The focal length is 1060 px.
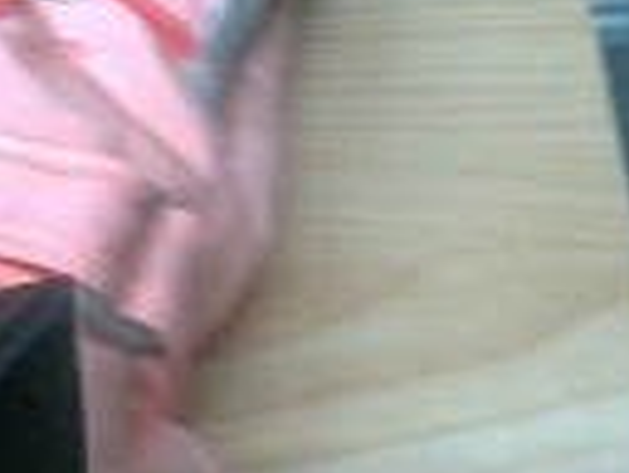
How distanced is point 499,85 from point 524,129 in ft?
0.048

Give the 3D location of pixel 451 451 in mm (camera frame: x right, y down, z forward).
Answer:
(21, 33, 161)

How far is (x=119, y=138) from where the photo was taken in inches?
5.88

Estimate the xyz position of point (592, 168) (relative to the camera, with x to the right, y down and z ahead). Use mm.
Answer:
(54, -13, 202)

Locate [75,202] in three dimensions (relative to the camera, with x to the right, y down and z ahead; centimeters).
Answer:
(-3.1, -0.4, 14.1)

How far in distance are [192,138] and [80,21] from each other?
27 mm

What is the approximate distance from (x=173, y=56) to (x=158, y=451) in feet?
0.221

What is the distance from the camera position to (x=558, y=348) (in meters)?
0.172

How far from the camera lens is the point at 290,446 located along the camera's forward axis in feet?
0.537

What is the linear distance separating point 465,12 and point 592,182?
60 mm

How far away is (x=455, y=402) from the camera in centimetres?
16.7

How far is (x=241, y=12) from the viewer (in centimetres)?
17.8

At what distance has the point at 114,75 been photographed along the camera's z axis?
0.160m

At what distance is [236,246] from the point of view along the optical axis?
0.527ft

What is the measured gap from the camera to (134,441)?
121 millimetres

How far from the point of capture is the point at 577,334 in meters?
0.174

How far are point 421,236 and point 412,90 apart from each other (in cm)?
4.2

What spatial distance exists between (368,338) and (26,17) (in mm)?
73
